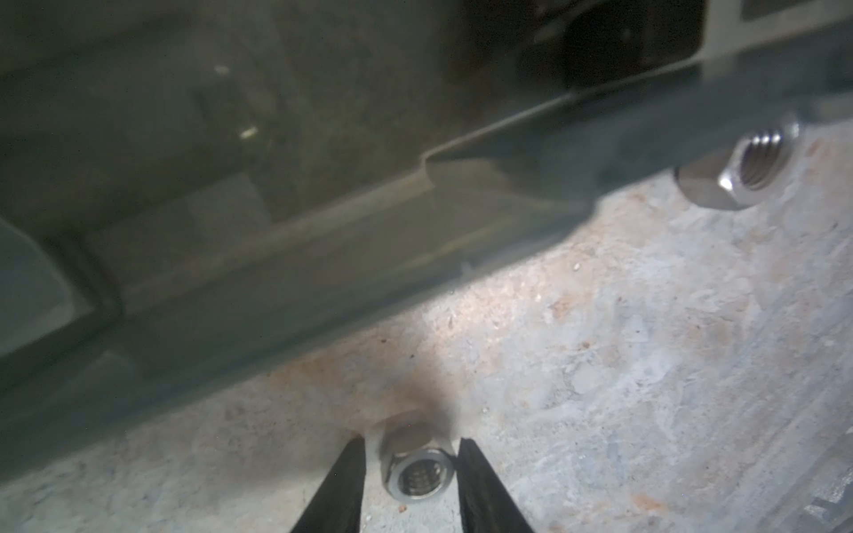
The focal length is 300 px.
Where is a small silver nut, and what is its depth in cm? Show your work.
Location: (416, 450)
Edges: (381, 466), (452, 459)
Size in the image = sqrt((452 - 381)^2 + (466 - 459)^2) = 71 px
Physical size ≈ 2.2 cm
Depth = focal length * physical size / size in the image = 300 * 2.2 / 71 = 9.3 cm
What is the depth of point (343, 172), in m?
0.068
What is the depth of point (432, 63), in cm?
6.5
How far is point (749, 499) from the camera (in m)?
0.165
